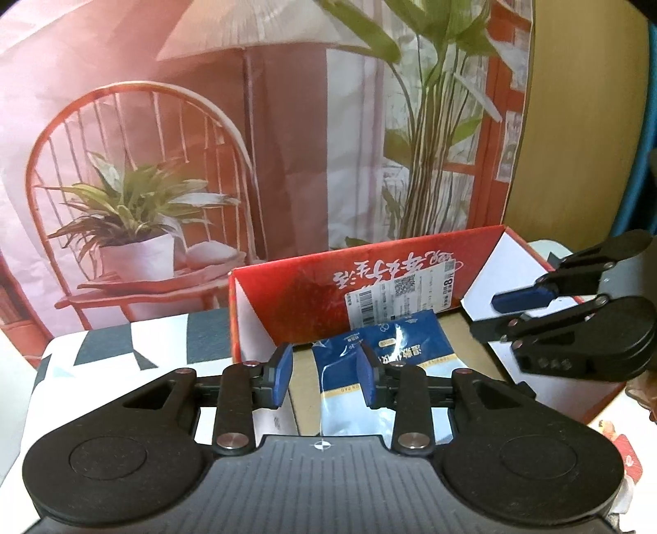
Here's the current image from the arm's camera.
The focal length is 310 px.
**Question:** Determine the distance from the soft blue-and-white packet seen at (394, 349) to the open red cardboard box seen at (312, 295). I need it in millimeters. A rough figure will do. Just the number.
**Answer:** 91

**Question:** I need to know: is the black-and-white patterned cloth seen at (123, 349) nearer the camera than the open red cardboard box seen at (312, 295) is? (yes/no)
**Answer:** No.

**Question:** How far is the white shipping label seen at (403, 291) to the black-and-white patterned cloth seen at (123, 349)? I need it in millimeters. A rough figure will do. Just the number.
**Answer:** 358

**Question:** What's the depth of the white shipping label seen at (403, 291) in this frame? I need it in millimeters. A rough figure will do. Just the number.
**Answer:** 311

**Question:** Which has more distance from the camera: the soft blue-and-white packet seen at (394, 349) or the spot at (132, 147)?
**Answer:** spot at (132, 147)

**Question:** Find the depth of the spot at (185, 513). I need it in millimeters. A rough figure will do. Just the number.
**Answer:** 36

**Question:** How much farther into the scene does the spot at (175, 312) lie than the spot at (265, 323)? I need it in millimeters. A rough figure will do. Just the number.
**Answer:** 233

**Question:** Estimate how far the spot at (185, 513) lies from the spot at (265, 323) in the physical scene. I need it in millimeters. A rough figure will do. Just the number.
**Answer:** 257

